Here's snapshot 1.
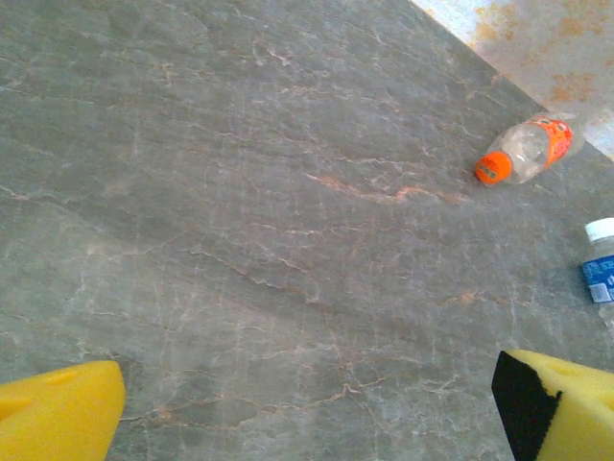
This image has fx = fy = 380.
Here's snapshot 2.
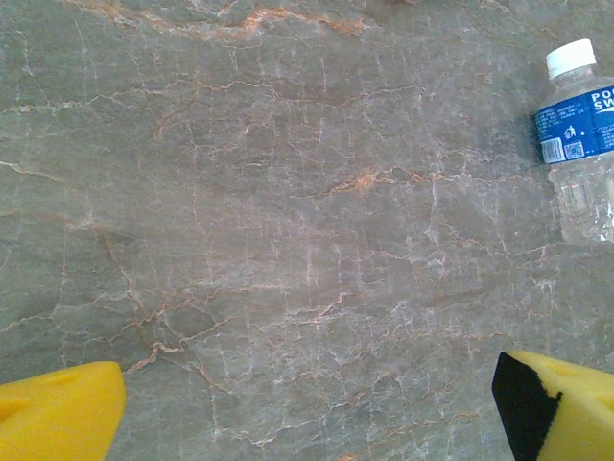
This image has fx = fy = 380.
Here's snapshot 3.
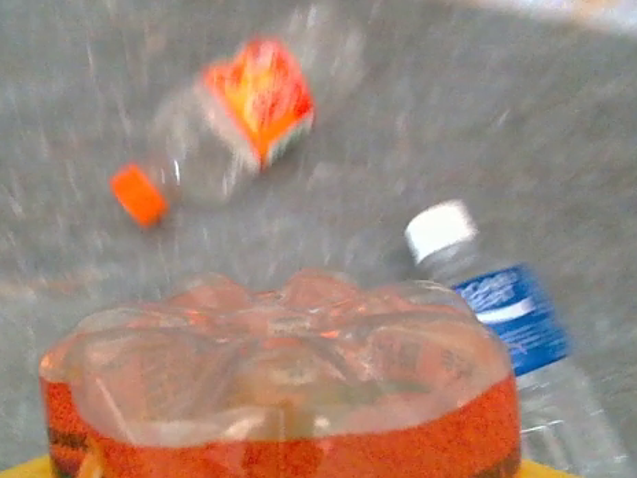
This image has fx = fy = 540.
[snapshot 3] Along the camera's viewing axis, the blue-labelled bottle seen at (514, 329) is 24 centimeters out.
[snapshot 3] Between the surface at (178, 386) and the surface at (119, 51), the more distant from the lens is the surface at (119, 51).
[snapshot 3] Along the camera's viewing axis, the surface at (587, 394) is 29 centimeters out.
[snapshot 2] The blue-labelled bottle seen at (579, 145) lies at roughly 29 centimeters from the camera.
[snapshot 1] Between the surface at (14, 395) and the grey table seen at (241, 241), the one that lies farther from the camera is the grey table seen at (241, 241).
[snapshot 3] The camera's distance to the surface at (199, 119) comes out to 27 centimeters.
